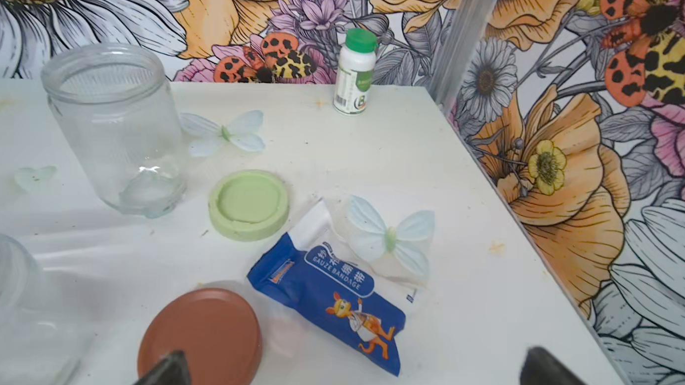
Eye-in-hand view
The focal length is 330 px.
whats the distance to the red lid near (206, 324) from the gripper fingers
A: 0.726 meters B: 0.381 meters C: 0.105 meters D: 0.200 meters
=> D
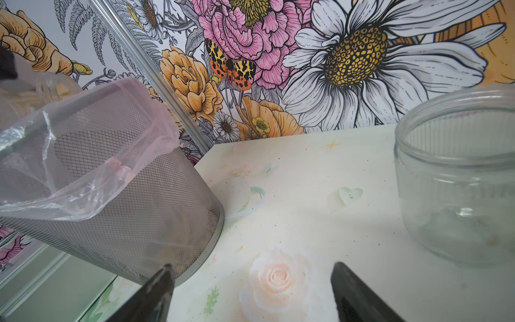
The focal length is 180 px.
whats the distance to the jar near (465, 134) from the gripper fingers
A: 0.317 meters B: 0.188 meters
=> B
